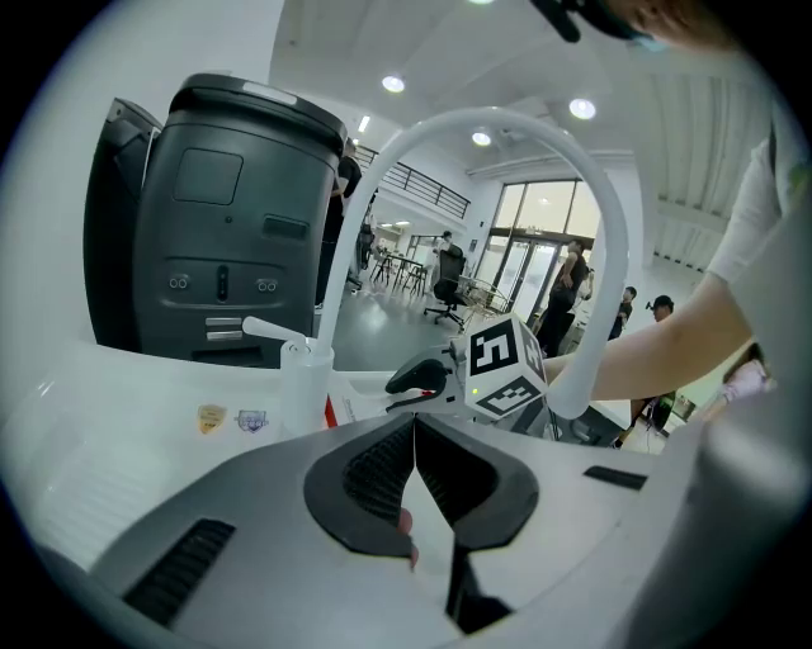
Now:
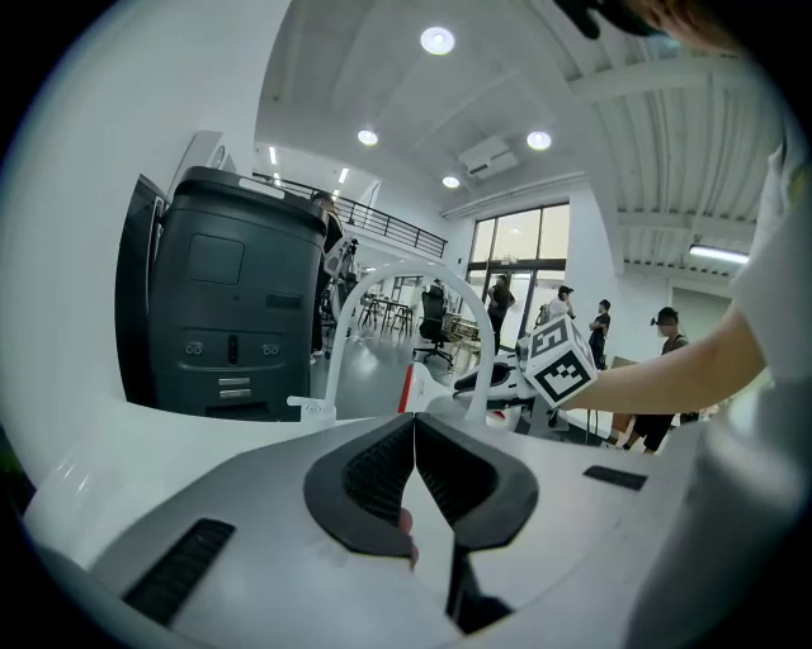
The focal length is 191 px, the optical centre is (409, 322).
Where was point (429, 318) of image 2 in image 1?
[445, 278]
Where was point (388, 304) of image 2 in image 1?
[403, 262]
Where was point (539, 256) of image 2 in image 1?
[566, 231]
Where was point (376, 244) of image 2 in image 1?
[394, 197]
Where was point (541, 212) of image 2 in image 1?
[574, 185]
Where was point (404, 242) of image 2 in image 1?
[424, 198]
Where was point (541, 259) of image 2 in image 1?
[568, 234]
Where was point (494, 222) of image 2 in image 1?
[523, 188]
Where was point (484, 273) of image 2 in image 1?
[505, 240]
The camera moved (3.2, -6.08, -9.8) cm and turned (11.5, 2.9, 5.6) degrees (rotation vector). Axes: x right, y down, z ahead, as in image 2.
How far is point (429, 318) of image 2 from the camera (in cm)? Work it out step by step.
In image 1: (445, 278)
Lens distortion: small
Without the rotation = (445, 278) rotated by (-11.5, -2.9, -5.6) degrees = (432, 315)
Disparity in x = 432 - 429 = 3 px, too small to triangulate
Depth by eye ≈ 271.9 cm
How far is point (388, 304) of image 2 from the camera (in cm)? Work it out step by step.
In image 1: (403, 262)
Lens distortion: small
Without the rotation = (403, 262) rotated by (-11.5, -2.9, -5.6) degrees = (390, 303)
Disparity in x = 390 - 388 = 2 px, too small to triangulate
Depth by eye ≈ 467.0 cm
